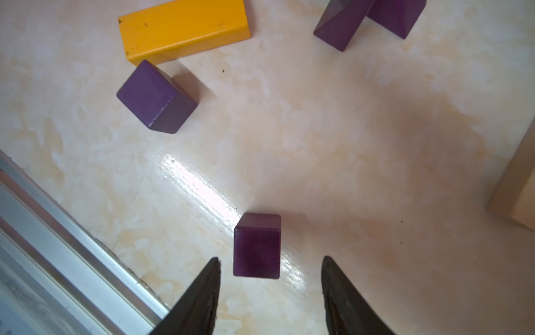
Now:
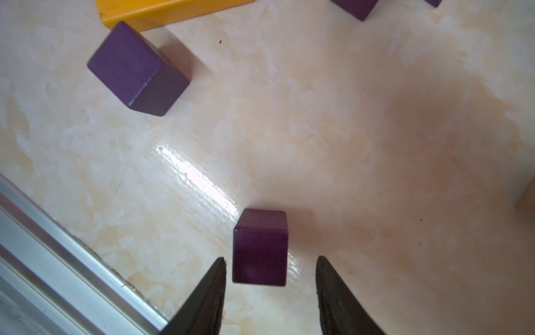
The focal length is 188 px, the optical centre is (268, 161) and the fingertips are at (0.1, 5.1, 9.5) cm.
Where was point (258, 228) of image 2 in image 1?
[255, 228]
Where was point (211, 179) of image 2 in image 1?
[215, 187]
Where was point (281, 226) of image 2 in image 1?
[275, 226]
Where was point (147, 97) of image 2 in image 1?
[163, 119]
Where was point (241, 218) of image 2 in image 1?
[241, 220]
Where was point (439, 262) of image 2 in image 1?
[420, 260]
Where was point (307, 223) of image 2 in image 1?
[299, 225]
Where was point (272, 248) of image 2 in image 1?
[267, 245]
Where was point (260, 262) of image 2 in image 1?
[257, 257]
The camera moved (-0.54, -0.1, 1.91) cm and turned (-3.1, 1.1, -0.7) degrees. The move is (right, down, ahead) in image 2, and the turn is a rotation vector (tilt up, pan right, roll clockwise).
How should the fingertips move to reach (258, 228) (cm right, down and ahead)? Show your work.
In image 1: (255, 228)
Lens distortion: small, but non-square pixels can throw off triangulation
Depth by eye ≈ 9.9 cm
Right of the camera ≈ -0.5 cm
Down from the camera ≈ 3.3 cm
From the fingertips = (right, down, depth) - fingertips = (-0.5, 3.3, 9.9) - (0.1, 5.1, 9.5) = (-0.6, -1.8, 0.4) cm
Would the fingertips close on that exact spot? maybe
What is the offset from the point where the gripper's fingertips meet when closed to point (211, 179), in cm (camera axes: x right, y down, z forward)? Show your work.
In image 1: (215, 187)
Lens distortion: small
Corrected for the turn = (215, 187) rotated by (3.1, -1.1, 0.7) degrees = (211, 176)
Shift in y = 176 - 179 = -3 px, too small to triangulate
Depth by eye ≈ 12.7 cm
Right of the camera = (x - centre x) * depth / focal length = (211 - 268) * 12.7 / 188 = -3.9 cm
Down from the camera = (y - centre y) * depth / focal length = (179 - 161) * 12.7 / 188 = 1.2 cm
From the fingertips = (right, down, depth) - fingertips = (-3.9, 1.2, 12.7) - (0.1, 5.1, 9.5) = (-4.0, -3.9, 3.2) cm
Would the fingertips close on that exact spot? no
